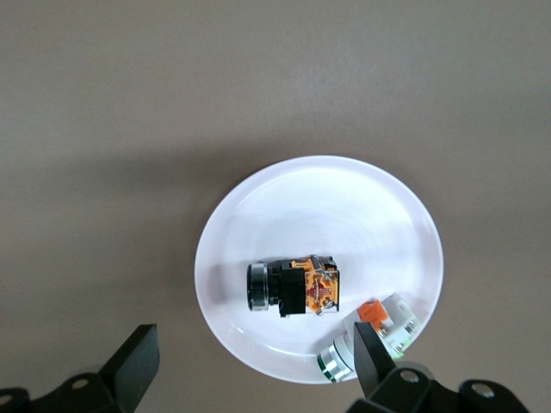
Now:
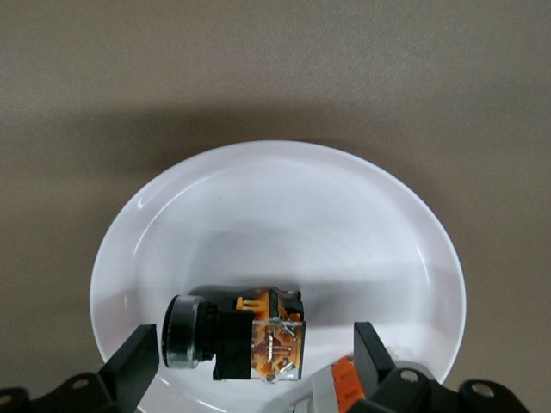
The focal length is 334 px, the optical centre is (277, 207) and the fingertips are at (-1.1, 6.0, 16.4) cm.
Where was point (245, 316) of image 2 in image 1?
[299, 271]
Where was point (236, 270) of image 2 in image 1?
[287, 244]
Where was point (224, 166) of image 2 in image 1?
[276, 176]
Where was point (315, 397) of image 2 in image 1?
[348, 331]
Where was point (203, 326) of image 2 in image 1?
[272, 280]
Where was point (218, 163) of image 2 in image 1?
[272, 174]
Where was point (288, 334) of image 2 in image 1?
[328, 279]
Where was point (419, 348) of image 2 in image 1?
[415, 289]
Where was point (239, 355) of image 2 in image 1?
[298, 296]
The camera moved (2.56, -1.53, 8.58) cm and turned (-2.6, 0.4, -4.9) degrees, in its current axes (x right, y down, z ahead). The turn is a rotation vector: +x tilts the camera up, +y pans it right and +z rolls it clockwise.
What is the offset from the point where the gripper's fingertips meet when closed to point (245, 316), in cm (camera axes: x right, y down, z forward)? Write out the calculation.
Match in image 1: (299, 271)
Lens distortion: small
Without the rotation = (299, 271) rotated by (2.6, -0.4, 4.9) degrees = (292, 257)
Disparity in y = 257 - 316 = -59 px
Pixels from centre = 257 - 207 = 50 px
Depth = (focal length * move down - pixels from centre * move ahead) / disparity = (334 * (-1.53) - 50 * 8.58) / (-59) = (-511.02 - 429) / (-59) = -940.02 / (-59) = 15.9 cm
Right of the camera = (x - centre x) * depth / focal length = (245 - 277) * 15.9 / 334 = -1.5 cm
Down from the camera = (y - centre y) * depth / focal length = (316 - 207) * 15.9 / 334 = 5.2 cm
Offset = (right, down, depth) - fingertips = (-1.5, 5.2, 15.9) - (-1.1, 6.0, 16.4) = (-0.4, -0.8, -0.5) cm
If I closed now, would that point be between the fingertips? yes
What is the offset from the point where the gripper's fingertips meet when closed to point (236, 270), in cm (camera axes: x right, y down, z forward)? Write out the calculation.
Match in image 1: (287, 244)
Lens distortion: small
Without the rotation = (287, 244) rotated by (2.6, -0.4, 4.9) degrees = (282, 229)
Disparity in x = 282 - 236 = 46 px
Pixels from centre = 282 - 277 = 5 px
Depth = (focal length * move right - pixels from centre * move ahead) / disparity = (334 * 2.56 - 5 * 8.58) / 46 = (855.04 - 42.9) / 46 = 812.14 / 46 = 17.7 cm
Right of the camera = (x - centre x) * depth / focal length = (236 - 277) * 17.7 / 334 = -2.2 cm
Down from the camera = (y - centre y) * depth / focal length = (270 - 207) * 17.7 / 334 = 3.3 cm
Offset = (right, down, depth) - fingertips = (-2.2, 3.3, 17.7) - (-1.1, 6.0, 16.4) = (-1.1, -2.7, 1.3) cm
If I closed now, would that point be between the fingertips? no
